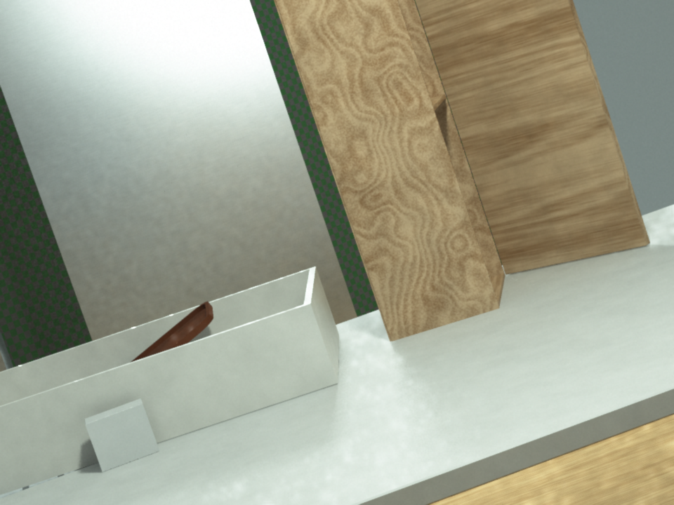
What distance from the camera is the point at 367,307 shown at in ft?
21.97

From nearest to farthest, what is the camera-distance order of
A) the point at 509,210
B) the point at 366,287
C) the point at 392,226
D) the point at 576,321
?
the point at 576,321
the point at 392,226
the point at 509,210
the point at 366,287

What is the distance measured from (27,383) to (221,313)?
0.34 meters

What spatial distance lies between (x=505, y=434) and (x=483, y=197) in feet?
3.39

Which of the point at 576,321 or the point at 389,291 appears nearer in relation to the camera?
the point at 576,321

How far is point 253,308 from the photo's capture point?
9.233 feet

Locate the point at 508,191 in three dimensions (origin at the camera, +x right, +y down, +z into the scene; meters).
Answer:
(0.279, -0.099, 2.807)

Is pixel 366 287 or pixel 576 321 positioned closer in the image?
pixel 576 321

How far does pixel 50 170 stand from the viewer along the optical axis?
177.44 inches

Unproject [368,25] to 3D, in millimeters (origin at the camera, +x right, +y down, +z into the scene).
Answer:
(47, -335, 2546)

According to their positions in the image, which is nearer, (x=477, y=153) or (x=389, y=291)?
(x=389, y=291)

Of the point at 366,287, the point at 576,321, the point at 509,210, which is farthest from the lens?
the point at 366,287

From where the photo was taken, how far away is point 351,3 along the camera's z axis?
2.54m

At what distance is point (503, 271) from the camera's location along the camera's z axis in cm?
285.6

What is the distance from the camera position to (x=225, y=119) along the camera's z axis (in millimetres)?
4554

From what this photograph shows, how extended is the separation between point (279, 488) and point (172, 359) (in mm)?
522

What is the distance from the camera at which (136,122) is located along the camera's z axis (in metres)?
4.53

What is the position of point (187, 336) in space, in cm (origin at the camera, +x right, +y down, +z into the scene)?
(-22.9, 12.8, 263.5)

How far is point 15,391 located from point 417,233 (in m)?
0.74

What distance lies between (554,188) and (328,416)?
703mm

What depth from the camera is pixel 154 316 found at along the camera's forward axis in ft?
14.99

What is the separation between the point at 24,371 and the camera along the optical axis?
2829 mm

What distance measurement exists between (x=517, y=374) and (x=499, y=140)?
2.470 feet
